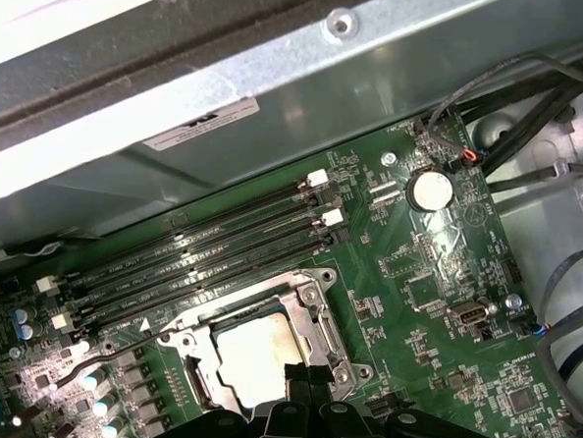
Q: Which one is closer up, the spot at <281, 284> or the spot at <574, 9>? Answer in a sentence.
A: Looking at the spot at <281, 284> and the spot at <574, 9>, what sits nearer the lens is the spot at <574, 9>.
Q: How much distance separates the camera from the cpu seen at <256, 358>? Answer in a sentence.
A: From the viewpoint of this photo, the cpu seen at <256, 358> is 20.0 centimeters away.
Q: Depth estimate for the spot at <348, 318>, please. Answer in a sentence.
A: The spot at <348, 318> lies at roughly 20.7 centimeters from the camera.
